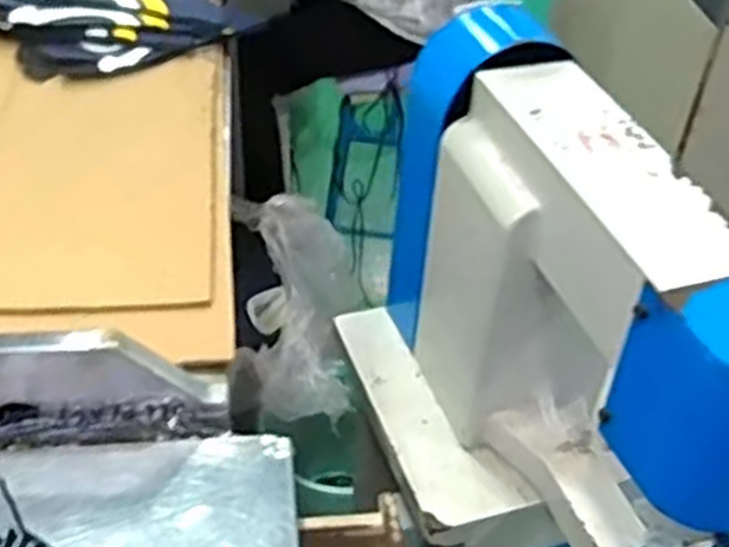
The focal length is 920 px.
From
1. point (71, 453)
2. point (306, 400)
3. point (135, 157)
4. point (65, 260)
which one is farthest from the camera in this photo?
point (306, 400)

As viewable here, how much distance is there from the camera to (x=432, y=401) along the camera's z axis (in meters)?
0.904

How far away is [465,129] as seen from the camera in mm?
765

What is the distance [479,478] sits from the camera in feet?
2.760

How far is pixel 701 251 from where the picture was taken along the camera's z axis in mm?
598

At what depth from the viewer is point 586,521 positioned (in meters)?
0.756

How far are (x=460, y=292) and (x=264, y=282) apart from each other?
2.253 feet

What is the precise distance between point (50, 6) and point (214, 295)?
0.516 m

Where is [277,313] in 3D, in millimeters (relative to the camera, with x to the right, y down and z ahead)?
(-141, 65, 1492)

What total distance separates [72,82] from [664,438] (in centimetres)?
75.5

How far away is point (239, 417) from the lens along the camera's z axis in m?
1.416

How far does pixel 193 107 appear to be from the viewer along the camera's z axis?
1.011m

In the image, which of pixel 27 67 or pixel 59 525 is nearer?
pixel 59 525

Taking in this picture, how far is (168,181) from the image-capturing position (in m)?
0.922

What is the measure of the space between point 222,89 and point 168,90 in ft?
0.208

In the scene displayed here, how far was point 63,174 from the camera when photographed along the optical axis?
3.057ft

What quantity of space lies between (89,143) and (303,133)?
4.637 feet

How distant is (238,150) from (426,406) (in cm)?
91.3

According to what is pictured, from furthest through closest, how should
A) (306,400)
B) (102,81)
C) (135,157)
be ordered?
1. (306,400)
2. (102,81)
3. (135,157)

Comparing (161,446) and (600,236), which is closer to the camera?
(600,236)

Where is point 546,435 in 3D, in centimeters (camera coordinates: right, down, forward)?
(16.6, 14.7, 83.1)

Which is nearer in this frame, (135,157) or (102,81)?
(135,157)

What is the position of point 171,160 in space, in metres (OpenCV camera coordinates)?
(-0.195, -0.113, 0.948)
